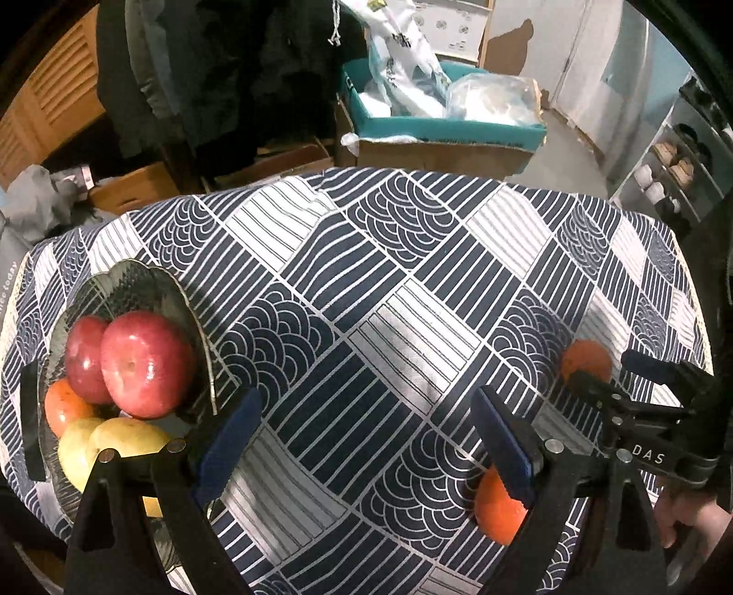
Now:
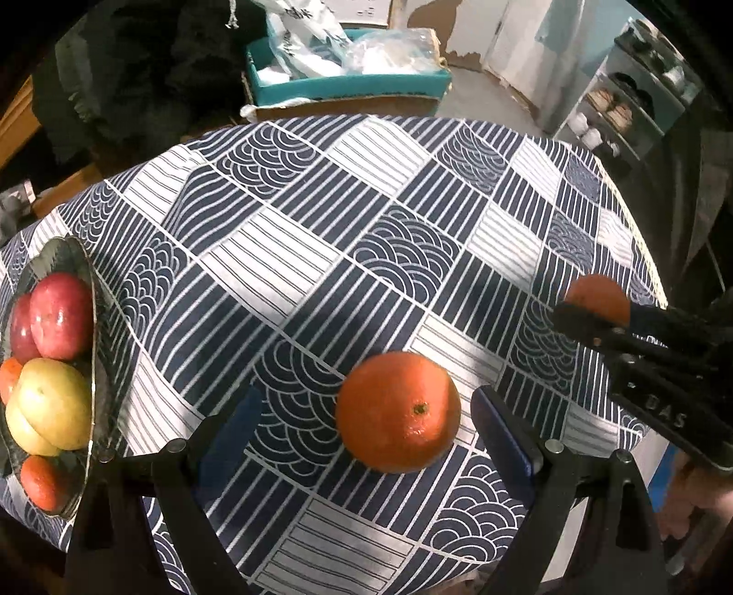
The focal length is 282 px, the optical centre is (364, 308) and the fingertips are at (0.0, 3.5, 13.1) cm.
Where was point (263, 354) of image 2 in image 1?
[411, 444]
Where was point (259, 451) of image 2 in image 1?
[396, 531]
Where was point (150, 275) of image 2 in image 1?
[270, 336]
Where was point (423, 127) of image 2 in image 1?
[547, 202]
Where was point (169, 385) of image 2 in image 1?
[309, 473]
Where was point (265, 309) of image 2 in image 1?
[414, 397]
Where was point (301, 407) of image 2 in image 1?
[438, 491]
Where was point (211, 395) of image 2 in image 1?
[355, 482]
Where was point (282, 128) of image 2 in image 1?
[418, 183]
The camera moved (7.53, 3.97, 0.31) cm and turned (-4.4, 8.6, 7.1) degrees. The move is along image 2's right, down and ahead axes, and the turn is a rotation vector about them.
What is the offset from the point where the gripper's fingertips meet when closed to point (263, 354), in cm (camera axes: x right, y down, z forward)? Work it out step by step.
Match in image 1: (411, 444)
Lens distortion: too large to triangulate
Depth by eye: about 16.3 cm
Right of the camera: about -6.2 cm
Down from the camera: about 2.8 cm
Offset = (right, down, depth) - fingertips = (-6.2, 2.8, 16.3) - (0.0, 3.5, 13.1) = (-6.2, -0.7, 3.2) cm
Between the fingers? no
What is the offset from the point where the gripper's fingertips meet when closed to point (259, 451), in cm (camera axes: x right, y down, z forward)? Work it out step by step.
Match in image 1: (396, 531)
Lens distortion: too large to triangulate
Depth by eye: about 13.9 cm
Right of the camera: about -6.1 cm
Down from the camera: about 8.2 cm
Offset = (right, down, depth) - fingertips = (-6.1, 8.2, 13.9) - (0.0, 3.5, 13.1) = (-6.1, 4.7, 0.8) cm
Between the fingers? no
